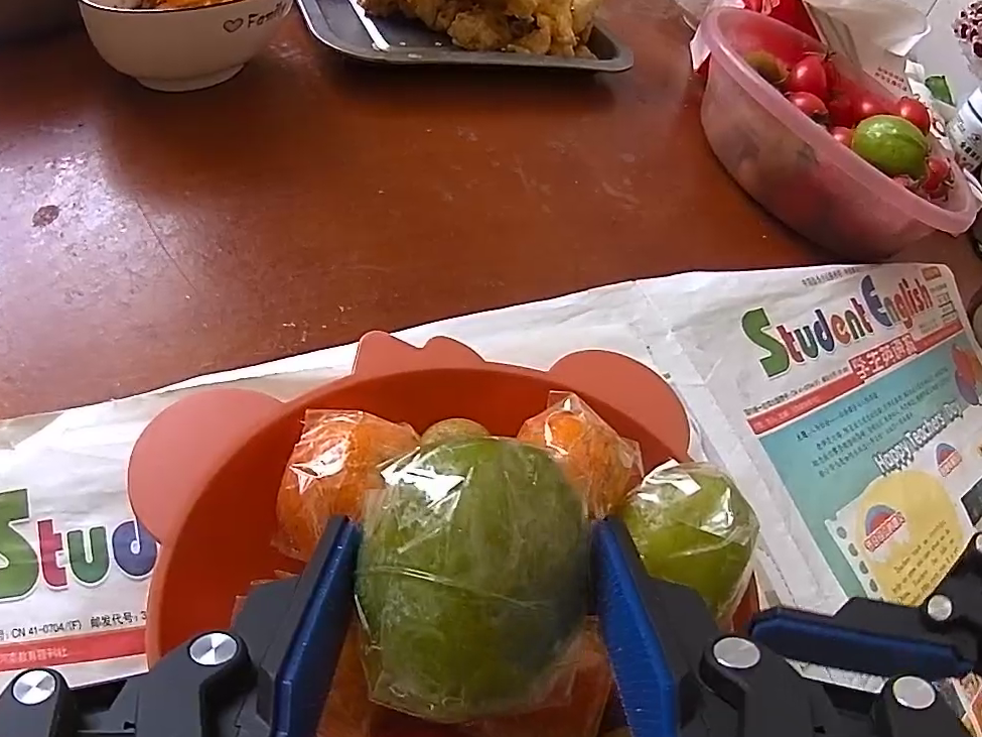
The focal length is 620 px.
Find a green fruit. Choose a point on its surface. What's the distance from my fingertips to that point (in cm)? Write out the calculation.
Where the fingertips would meet: at (471, 549), depth ≈ 13.1 cm
Green fruit: at (474, 540), depth ≈ 9.8 cm
Forward = object depth - fingertip depth = 9.8 - 13.1 = -3.3 cm
Right of the fingertips ≈ 0.1 cm
Down from the fingertips ≈ -1.0 cm
Total distance = √(forward² + right² + down²) = √((-3.3)² + 0.1² + (-1.0)²) = 3.4 cm
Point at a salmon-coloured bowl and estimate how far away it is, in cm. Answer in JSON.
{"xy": [206, 467], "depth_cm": 14.0}
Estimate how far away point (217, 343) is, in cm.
19.1
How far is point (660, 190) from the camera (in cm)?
30.2
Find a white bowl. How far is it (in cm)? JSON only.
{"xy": [167, 48], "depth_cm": 22.3}
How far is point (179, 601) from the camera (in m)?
0.123
